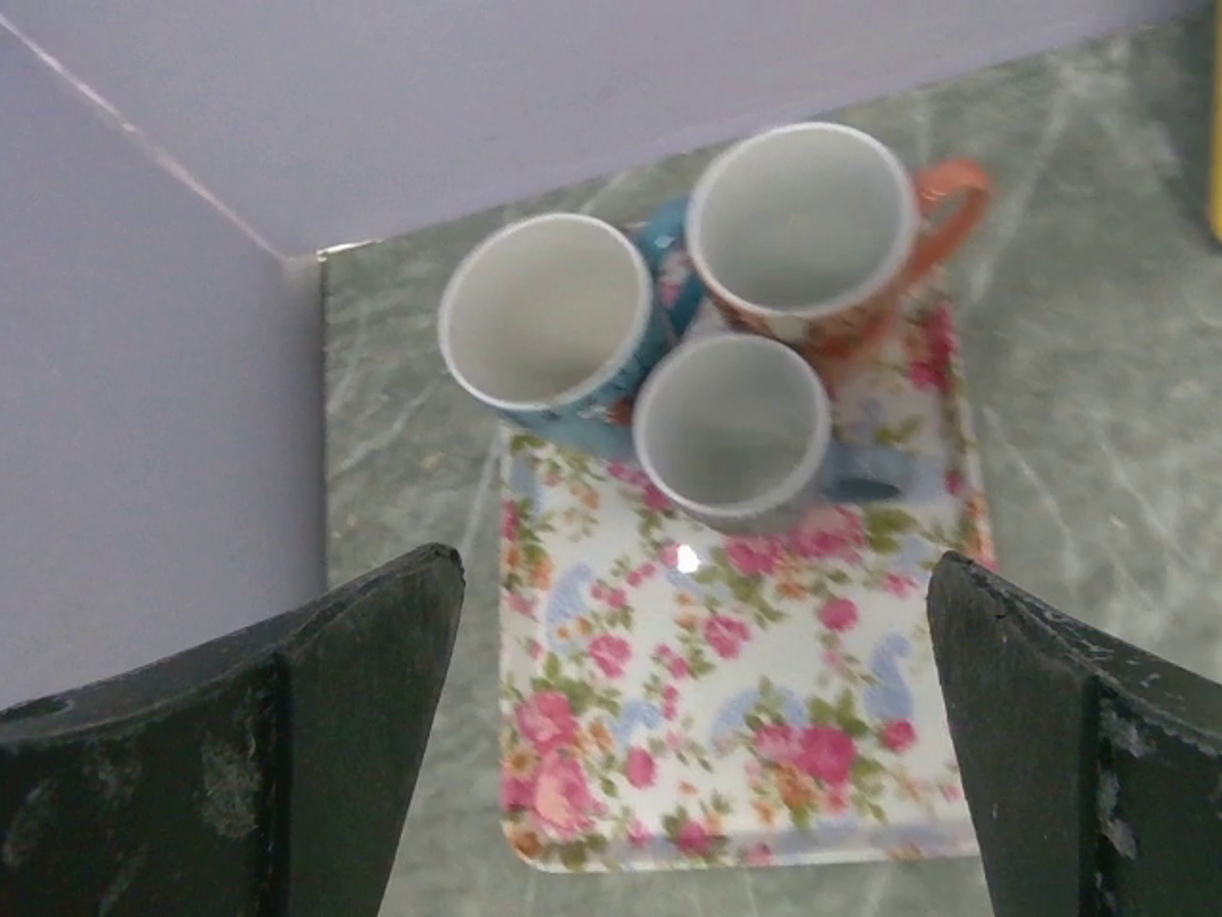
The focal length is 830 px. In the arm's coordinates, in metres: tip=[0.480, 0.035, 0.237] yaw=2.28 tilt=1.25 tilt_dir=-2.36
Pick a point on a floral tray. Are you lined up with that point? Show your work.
Floral tray: pixel (757, 784)
Where the gripper would land if lowered straight down: (816, 678)
Offset right in the image ≈ -0.025 m
Offset up in the image ≈ -0.042 m
Image right, in the arm's axes = (cos(yaw), sin(yaw)) = (cos(2.28), sin(2.28)) = (-0.651, 0.759)
Image up, in the arm's axes = (-sin(yaw), cos(yaw)) = (-0.759, -0.651)
Move = offset right × image right + offset up × image up = -0.025 × (-0.651, 0.759) + (-0.042) × (-0.759, -0.651) = (0.048, 0.008) m
Target = tip + move = (0.480, 0.035) + (0.048, 0.008) = (0.528, 0.043) m
Length of the move = √(0.048² + 0.008²) = 0.049 m
Lined up (within 0.02 m)? 0.049 ≥ 0.02, so no
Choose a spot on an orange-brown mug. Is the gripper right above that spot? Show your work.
Orange-brown mug: pixel (804, 220)
Where the gripper would land if lowered straight down: (816, 678)
Offset right in the image ≈ 0.008 m
Offset up in the image ≈ 0.177 m
Image right, in the arm's axes = (cos(yaw), sin(yaw)) = (cos(2.28), sin(2.28)) = (-0.651, 0.759)
Image up, in the arm's axes = (-sin(yaw), cos(yaw)) = (-0.759, -0.651)
Move = offset right × image right + offset up × image up = 0.008 × (-0.651, 0.759) + 0.177 × (-0.759, -0.651) = (-0.140, -0.109) m
Target = tip + move = (0.480, 0.035) + (-0.140, -0.109) = (0.340, -0.074) m
Length of the move = √((-0.140)² + (-0.109)²) = 0.177 m
Lined up (within 0.02 m)? 0.177 ≥ 0.02, so no
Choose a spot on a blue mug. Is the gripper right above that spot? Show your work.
Blue mug: pixel (547, 316)
Where the gripper would land if lowered straight down: (816, 678)
Offset right in the image ≈ -0.099 m
Offset up in the image ≈ 0.141 m
Image right, in the arm's axes = (cos(yaw), sin(yaw)) = (cos(2.28), sin(2.28)) = (-0.651, 0.759)
Image up, in the arm's axes = (-sin(yaw), cos(yaw)) = (-0.759, -0.651)
Move = offset right × image right + offset up × image up = -0.099 × (-0.651, 0.759) + 0.141 × (-0.759, -0.651) = (-0.043, -0.167) m
Target = tip + move = (0.480, 0.035) + (-0.043, -0.167) = (0.437, -0.132) m
Length of the move = √((-0.043)² + (-0.167)²) = 0.172 m
Lined up (within 0.02 m)? 0.172 ≥ 0.02, so no
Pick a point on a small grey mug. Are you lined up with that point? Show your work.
Small grey mug: pixel (732, 425)
Where the gripper would land if lowered straight down: (816, 678)
Offset right in the image ≈ -0.021 m
Offset up in the image ≈ 0.086 m
Image right, in the arm's axes = (cos(yaw), sin(yaw)) = (cos(2.28), sin(2.28)) = (-0.651, 0.759)
Image up, in the arm's axes = (-sin(yaw), cos(yaw)) = (-0.759, -0.651)
Move = offset right × image right + offset up × image up = -0.021 × (-0.651, 0.759) + 0.086 × (-0.759, -0.651) = (-0.052, -0.072) m
Target = tip + move = (0.480, 0.035) + (-0.052, -0.072) = (0.428, -0.037) m
Length of the move = √((-0.052)² + (-0.072)²) = 0.089 m
Lined up (within 0.02 m)? 0.089 ≥ 0.02, so no
